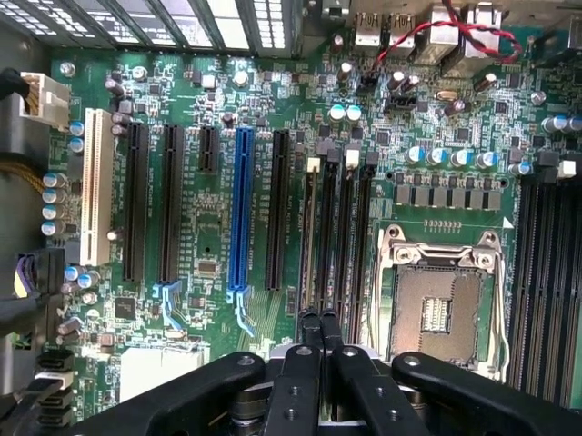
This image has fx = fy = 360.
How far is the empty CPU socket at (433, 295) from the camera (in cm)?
21.6
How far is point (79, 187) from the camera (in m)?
0.207
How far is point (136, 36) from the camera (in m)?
0.190
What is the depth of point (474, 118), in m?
0.205
